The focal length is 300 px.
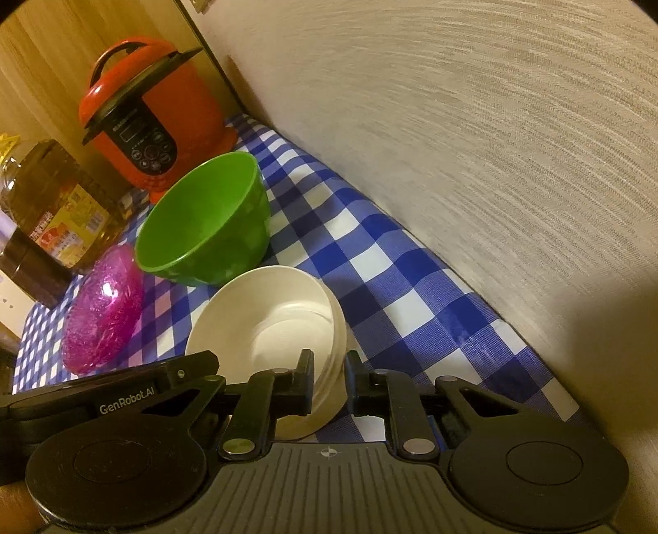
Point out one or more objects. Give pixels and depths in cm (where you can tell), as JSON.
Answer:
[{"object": "dark jar", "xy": [32, 270]}, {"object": "green bowl", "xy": [205, 222], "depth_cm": 33.2}]

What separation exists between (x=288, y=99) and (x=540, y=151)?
11.98 inches

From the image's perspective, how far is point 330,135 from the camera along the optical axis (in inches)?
10.96

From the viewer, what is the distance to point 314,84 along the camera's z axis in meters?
0.220

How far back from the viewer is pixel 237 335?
0.208 meters

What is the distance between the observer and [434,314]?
20.4 cm

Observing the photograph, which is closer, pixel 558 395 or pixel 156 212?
pixel 558 395

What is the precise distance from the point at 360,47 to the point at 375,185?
0.139 meters

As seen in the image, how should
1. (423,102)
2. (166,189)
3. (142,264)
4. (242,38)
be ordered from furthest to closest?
(166,189), (242,38), (142,264), (423,102)

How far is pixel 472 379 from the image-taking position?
17.1cm

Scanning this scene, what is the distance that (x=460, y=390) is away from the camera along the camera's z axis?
0.263 feet

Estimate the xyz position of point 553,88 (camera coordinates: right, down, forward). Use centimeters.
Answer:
(7.0, -6.0, 6.1)

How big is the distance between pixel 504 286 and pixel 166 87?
1.536 ft

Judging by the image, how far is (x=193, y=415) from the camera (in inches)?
2.61

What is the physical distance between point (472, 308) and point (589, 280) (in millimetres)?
103

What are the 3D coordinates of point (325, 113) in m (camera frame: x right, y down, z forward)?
(-0.002, -0.154, 0.249)

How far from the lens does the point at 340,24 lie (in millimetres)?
128

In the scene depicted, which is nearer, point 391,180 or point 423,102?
point 423,102
